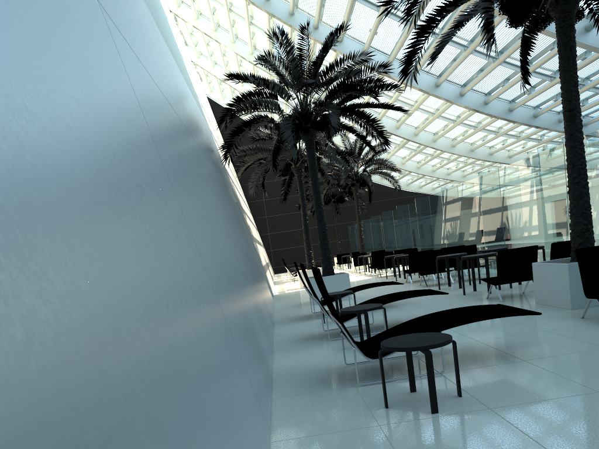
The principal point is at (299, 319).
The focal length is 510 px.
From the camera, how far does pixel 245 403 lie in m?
3.27

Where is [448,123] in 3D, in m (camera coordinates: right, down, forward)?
(6.66, -8.75, 22.73)

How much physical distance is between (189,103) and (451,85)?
12170mm

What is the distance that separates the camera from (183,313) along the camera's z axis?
8.06 ft

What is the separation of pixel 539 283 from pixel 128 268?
7434mm

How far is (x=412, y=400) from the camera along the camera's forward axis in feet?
13.7

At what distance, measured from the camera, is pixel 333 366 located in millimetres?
5772

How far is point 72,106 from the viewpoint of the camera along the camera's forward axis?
6.26ft

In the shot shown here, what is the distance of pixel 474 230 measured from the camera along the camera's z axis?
1451 cm

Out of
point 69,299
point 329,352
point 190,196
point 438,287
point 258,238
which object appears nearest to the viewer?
point 69,299

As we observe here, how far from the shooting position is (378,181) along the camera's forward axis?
36664 millimetres

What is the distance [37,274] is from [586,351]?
5.06m

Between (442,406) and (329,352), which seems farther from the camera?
(329,352)

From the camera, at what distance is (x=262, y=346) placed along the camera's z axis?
19.3 feet

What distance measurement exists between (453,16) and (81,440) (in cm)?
1686

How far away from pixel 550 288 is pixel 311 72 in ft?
25.4

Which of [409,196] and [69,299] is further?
[409,196]

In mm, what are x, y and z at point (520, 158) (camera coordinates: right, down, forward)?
(10777, -7844, 24890)

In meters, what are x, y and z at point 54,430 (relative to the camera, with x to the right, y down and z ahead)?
(-0.47, 0.21, 0.97)

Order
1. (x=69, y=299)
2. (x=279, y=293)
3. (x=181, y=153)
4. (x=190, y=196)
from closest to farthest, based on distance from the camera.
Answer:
1. (x=69, y=299)
2. (x=190, y=196)
3. (x=181, y=153)
4. (x=279, y=293)

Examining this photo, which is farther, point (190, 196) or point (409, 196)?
point (409, 196)

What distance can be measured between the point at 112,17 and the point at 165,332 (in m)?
3.12

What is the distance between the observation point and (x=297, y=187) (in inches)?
1455
